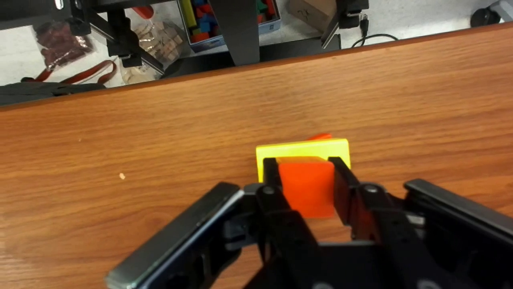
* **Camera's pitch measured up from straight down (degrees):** 2 degrees
